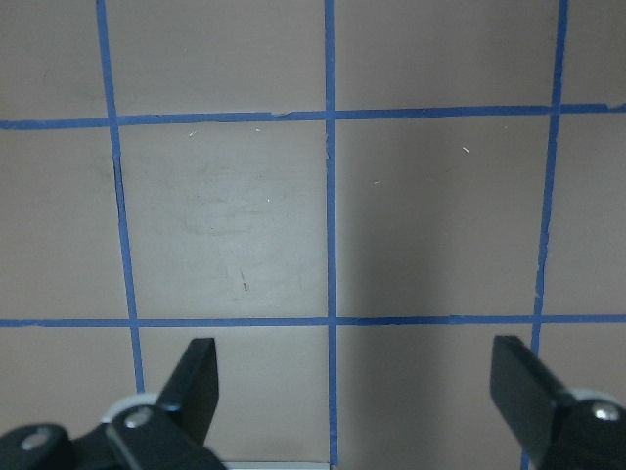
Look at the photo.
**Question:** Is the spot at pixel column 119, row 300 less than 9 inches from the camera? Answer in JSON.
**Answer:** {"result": false}

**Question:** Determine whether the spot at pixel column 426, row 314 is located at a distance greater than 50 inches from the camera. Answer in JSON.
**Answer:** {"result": false}

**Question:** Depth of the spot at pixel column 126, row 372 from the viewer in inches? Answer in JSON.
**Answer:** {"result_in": 22.5}

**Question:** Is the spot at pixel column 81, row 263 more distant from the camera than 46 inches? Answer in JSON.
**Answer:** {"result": false}

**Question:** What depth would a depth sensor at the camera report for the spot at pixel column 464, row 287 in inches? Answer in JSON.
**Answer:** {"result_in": 21.0}

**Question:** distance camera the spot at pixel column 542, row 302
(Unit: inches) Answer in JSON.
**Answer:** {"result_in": 21.1}

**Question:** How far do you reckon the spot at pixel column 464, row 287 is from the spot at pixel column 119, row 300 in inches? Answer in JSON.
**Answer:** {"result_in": 16.2}

